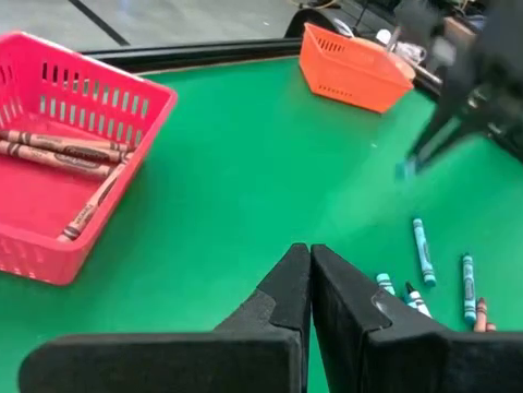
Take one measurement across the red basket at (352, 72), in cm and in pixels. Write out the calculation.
Real size: about 16.1 cm
Edge pixels: (300, 54), (406, 91)
Apparent size = sqrt((406 - 300)^2 + (91 - 54)^2) = 112 px
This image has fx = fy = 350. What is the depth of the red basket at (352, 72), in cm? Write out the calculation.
Distance = focal length * real size / apparent size = 350 * 16.1 / 112 = 50.3 cm
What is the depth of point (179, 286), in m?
0.22
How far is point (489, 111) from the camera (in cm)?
28.1
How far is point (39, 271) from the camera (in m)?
0.17
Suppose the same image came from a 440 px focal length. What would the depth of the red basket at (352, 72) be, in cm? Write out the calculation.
Distance = focal length * real size / apparent size = 440 * 16.1 / 112 = 63.3 cm
